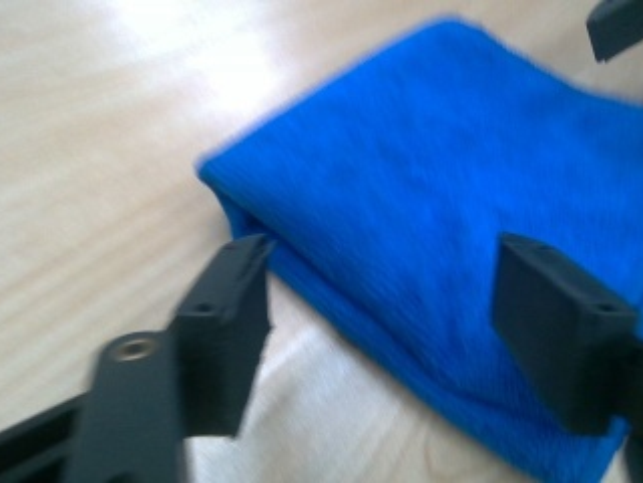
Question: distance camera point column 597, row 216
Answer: Roughly 5.8 inches

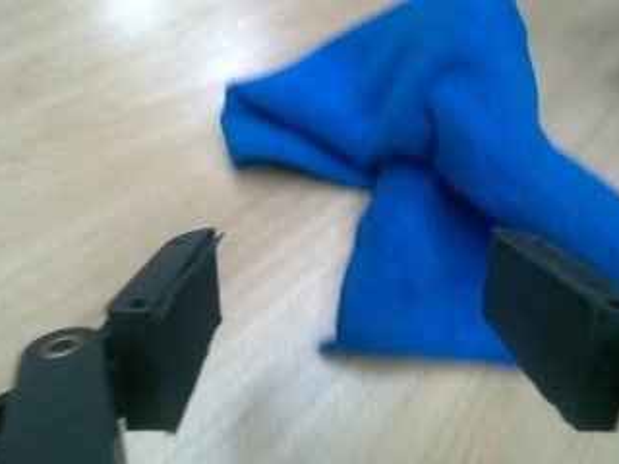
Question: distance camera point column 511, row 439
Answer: Roughly 5.3 inches

